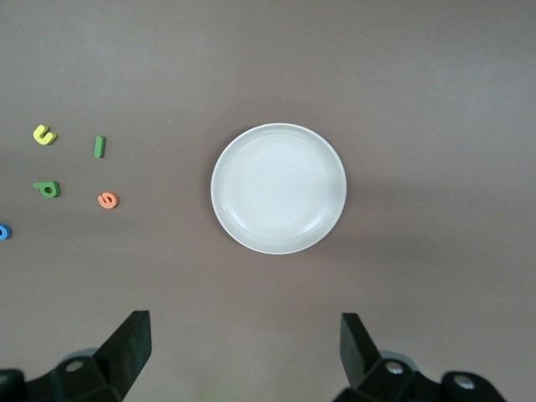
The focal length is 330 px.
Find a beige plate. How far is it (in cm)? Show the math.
Location: (278, 188)
Opposite edges: (210, 188), (347, 188)
Span in pixels = 347 − 210 = 137 px
Physical span ≈ 19.9 cm
Distance = focal length × physical span / span in pixels = 330 × 19.9 / 137 = 47.9 cm
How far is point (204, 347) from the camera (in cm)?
57.5
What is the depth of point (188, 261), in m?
0.53
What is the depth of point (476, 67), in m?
0.46
